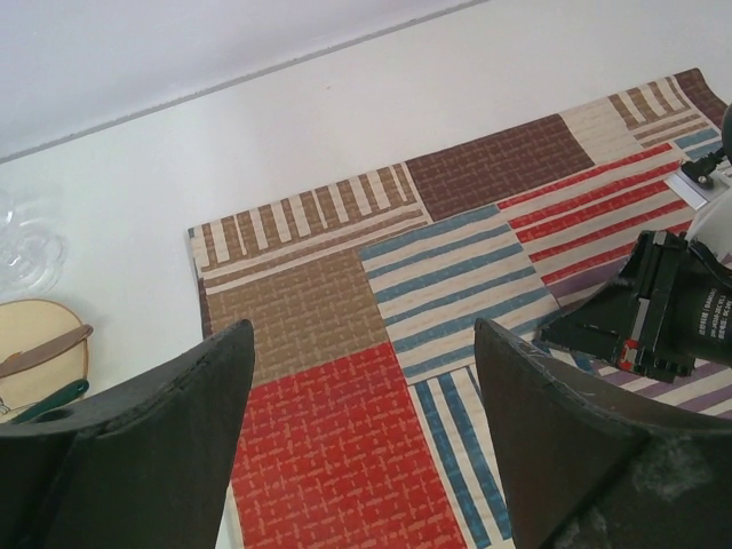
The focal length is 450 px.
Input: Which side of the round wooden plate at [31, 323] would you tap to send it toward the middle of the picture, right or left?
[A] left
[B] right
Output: A
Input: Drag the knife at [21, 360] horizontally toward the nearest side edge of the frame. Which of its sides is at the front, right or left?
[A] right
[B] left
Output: B
